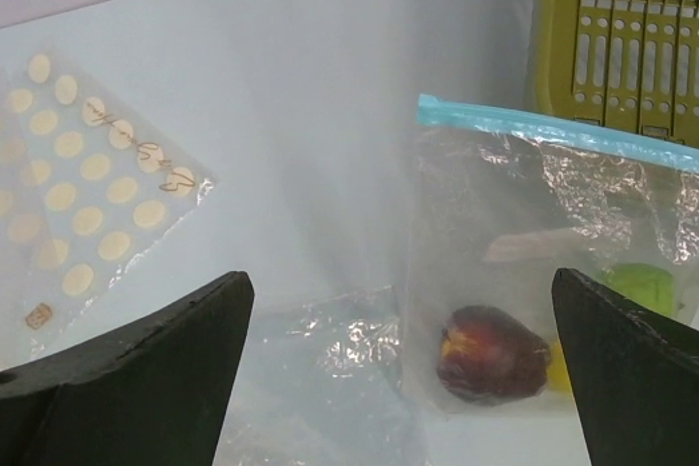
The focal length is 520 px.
Ignoring left-right and up-down, how far ahead of the fingers along the tool axis is the dark red fruit near x=495, y=354? Roughly is fine. Reply in plain English.
9 cm more.
Tell me the sideways distance I'd have to cover to line up with the dark red fruit near x=495, y=354. Roughly is fine. Reply in plain English.
7 cm to the right, more or less.
